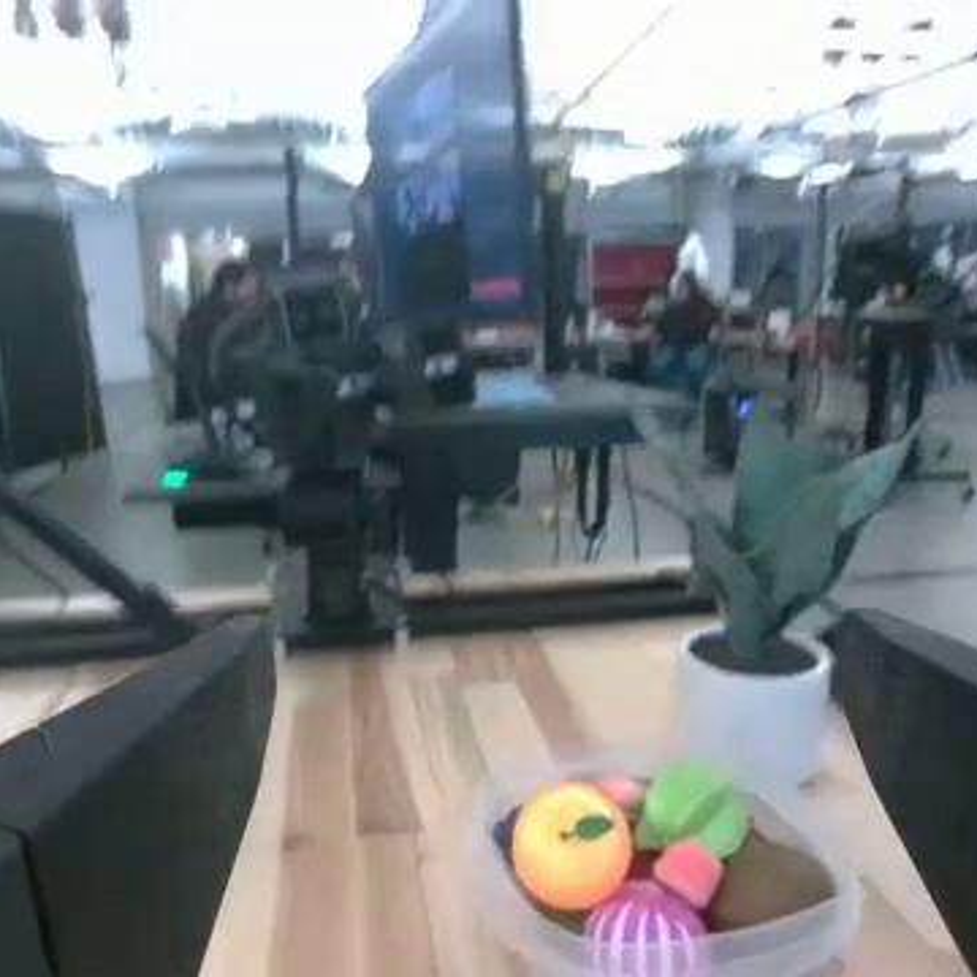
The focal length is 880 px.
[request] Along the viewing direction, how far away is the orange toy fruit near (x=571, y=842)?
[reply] 37.7 centimeters
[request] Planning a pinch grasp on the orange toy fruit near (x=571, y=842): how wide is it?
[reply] 5.1 centimeters
